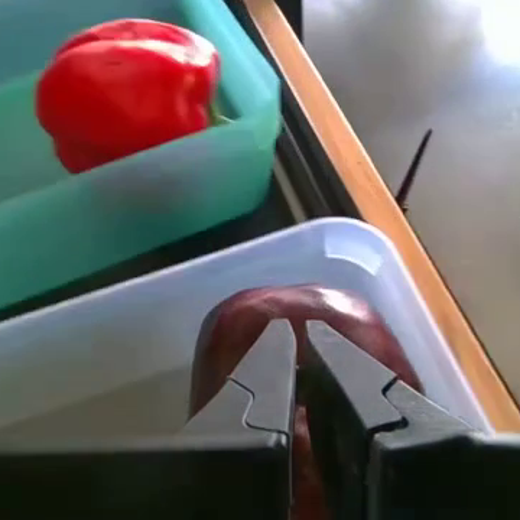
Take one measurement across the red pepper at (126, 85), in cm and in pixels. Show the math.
True size ≈ 8.4 cm
Edge pixels: (38, 116), (217, 54)
Apparent size = √((217 - 38)² + (116 - 54)²) = 189 px
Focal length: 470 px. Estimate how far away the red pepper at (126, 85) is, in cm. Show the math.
Depth = focal length × true size / apparent size = 470 × 8.4 / 189 = 20.9 cm
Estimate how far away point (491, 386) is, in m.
0.175
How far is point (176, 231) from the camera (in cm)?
22.2
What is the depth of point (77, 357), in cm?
16.9
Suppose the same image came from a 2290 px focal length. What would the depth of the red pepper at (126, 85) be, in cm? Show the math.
Depth = focal length × true size / apparent size = 2290 × 8.4 / 189 = 101.8 cm
